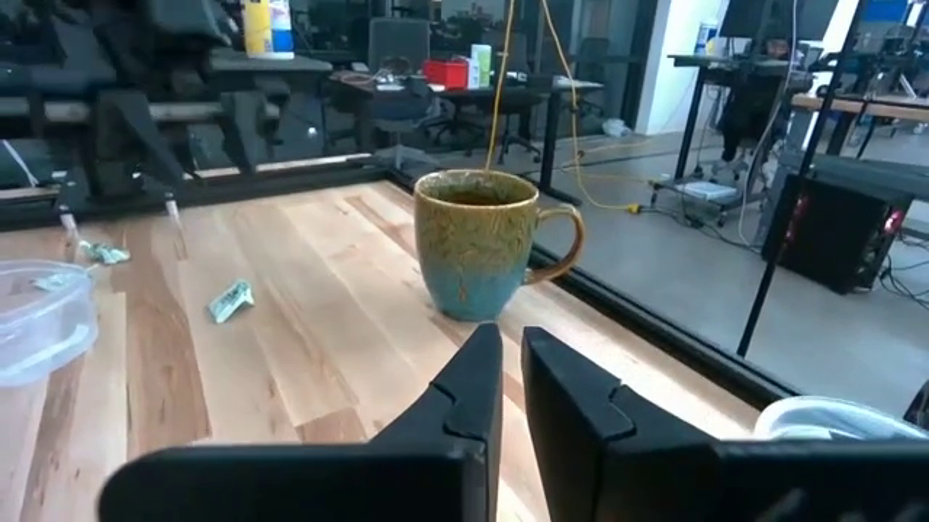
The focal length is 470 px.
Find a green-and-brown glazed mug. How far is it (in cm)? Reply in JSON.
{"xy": [482, 216], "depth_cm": 35.0}
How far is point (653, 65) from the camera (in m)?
4.633
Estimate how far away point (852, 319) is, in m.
2.049
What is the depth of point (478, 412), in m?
0.066
